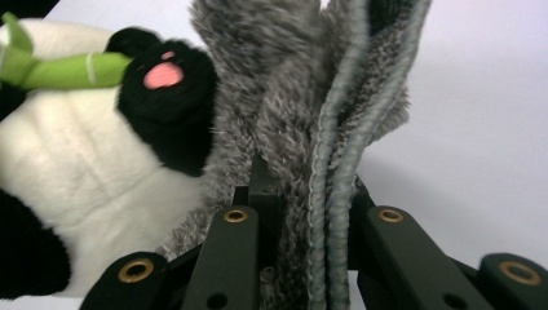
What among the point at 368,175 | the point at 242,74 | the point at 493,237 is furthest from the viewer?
the point at 368,175

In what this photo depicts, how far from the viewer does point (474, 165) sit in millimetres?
156

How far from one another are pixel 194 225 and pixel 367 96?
80 millimetres

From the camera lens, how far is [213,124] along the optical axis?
0.121m

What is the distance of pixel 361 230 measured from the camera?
0.249 ft

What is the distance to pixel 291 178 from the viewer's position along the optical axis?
8.4cm

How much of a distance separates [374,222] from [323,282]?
2.0 centimetres

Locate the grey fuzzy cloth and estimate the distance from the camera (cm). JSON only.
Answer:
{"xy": [304, 97], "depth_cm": 8.5}

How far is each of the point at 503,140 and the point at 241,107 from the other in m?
0.150

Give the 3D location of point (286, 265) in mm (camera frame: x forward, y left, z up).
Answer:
(80, -4, -32)

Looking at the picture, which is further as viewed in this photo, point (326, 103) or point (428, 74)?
point (428, 74)

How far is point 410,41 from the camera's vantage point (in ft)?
0.238

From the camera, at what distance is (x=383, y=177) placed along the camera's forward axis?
0.173 meters

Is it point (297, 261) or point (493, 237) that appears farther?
point (493, 237)

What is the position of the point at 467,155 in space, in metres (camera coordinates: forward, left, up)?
(0.160, -0.111, -0.001)

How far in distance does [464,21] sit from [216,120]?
189mm

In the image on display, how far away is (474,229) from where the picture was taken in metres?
0.145

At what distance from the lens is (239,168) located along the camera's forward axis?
0.109 metres
